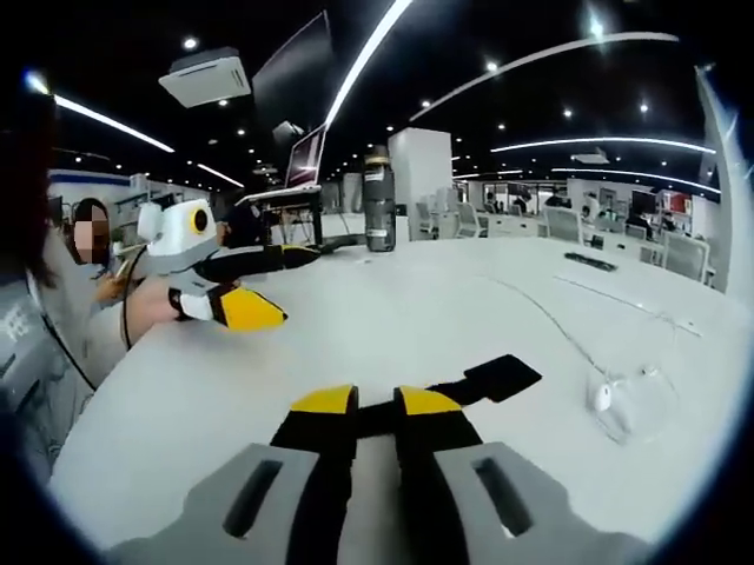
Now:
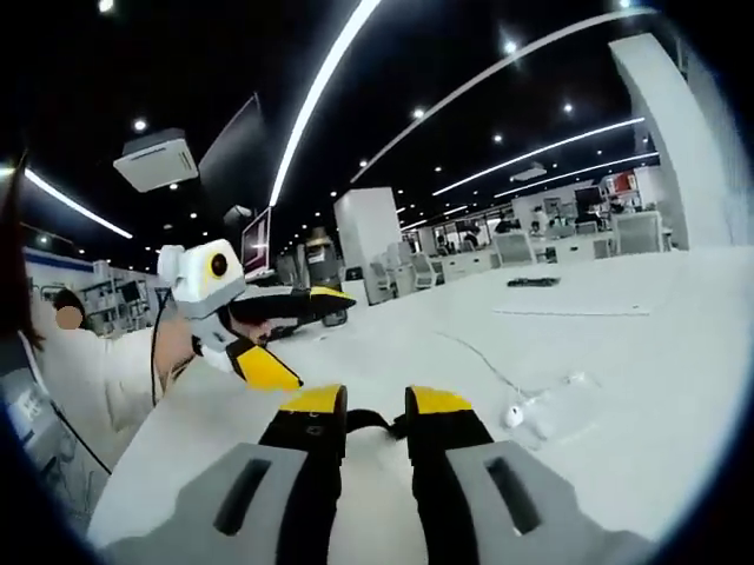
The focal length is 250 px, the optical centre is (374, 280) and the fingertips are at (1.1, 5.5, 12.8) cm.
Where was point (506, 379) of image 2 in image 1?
[583, 351]
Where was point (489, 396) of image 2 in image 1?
[566, 367]
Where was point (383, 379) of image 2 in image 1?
[434, 320]
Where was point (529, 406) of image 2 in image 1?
[614, 390]
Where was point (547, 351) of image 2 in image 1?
[615, 335]
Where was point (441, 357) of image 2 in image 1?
[501, 309]
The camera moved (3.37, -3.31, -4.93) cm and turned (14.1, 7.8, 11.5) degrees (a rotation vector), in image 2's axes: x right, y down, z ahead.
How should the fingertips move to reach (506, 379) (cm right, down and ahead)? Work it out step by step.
Same point in image 1: (583, 351)
Lens distortion: too large to triangulate
Depth by eye: about 19.7 cm
Right of the camera: about 12.4 cm
Down from the camera: about 9.3 cm
From the fingertips = (right, down, depth) - fingertips = (12.4, 9.3, 19.7) - (1.1, 5.5, 12.8) = (11.3, 3.8, 6.9) cm
Is that point where the fingertips would close? no
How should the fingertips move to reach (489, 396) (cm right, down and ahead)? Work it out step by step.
Same point in image 1: (566, 367)
Lens distortion: too large to triangulate
Depth by eye: about 18.1 cm
Right of the camera: about 9.8 cm
Down from the camera: about 10.0 cm
From the fingertips = (right, down, depth) - fingertips = (9.8, 10.0, 18.1) - (1.1, 5.5, 12.8) = (8.7, 4.5, 5.3) cm
Is that point where the fingertips would close? no
